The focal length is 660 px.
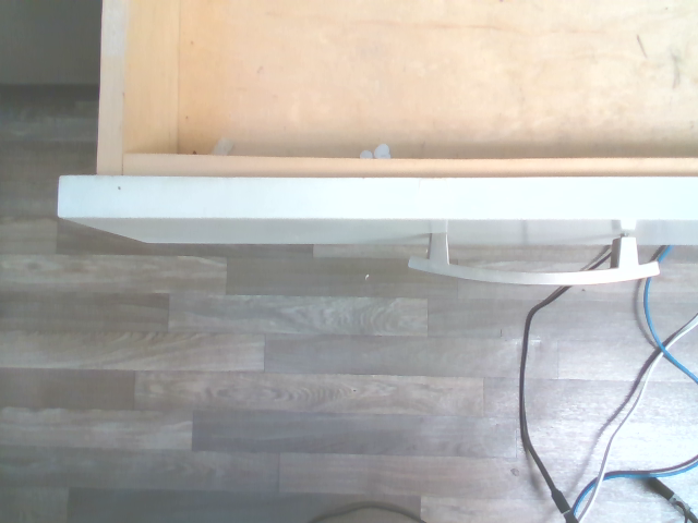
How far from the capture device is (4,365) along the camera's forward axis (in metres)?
1.138

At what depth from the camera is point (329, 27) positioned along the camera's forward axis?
41.4cm

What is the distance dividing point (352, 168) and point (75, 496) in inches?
40.12

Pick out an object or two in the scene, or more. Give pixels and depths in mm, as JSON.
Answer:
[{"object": "handle", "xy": [534, 278], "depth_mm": 360}]

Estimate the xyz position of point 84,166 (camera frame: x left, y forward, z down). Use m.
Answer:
(0.464, 1.164, -0.157)

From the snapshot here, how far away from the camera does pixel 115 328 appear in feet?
3.705

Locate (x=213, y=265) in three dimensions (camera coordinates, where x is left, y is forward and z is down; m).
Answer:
(0.236, 1.137, 0.017)

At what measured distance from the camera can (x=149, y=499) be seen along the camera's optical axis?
3.637 ft

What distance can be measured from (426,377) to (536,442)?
0.668 ft

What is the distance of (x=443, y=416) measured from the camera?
1094mm

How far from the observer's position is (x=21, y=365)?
3.726 feet

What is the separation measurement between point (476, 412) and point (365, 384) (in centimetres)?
18.6

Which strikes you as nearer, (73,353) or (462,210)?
(462,210)

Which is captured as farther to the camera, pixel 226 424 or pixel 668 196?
pixel 226 424

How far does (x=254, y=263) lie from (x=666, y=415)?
0.724 m

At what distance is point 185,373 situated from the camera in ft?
3.661

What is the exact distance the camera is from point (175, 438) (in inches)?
43.70
